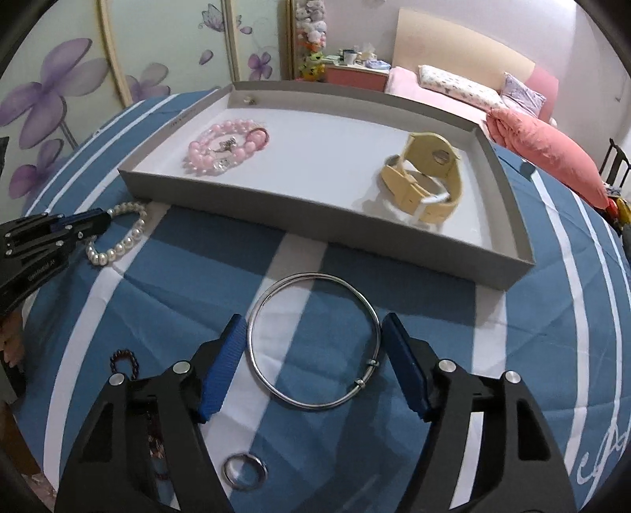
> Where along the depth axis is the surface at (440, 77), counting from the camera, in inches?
About 45.0 inches
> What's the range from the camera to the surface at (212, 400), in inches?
About 2.7 inches
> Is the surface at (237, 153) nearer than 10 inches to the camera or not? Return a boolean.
True
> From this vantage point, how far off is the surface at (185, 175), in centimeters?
About 19.1 centimeters
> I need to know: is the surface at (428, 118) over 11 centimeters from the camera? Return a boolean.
True
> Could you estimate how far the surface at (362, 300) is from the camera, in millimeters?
About 130 millimeters
